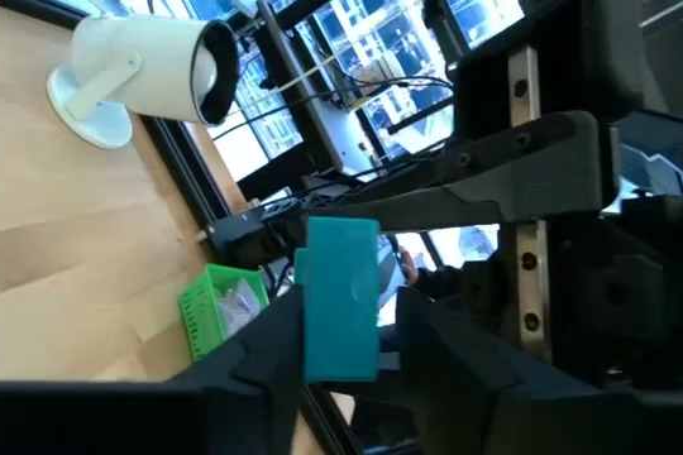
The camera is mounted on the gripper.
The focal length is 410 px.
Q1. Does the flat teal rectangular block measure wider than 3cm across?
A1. No

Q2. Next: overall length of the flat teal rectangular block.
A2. 3.6cm

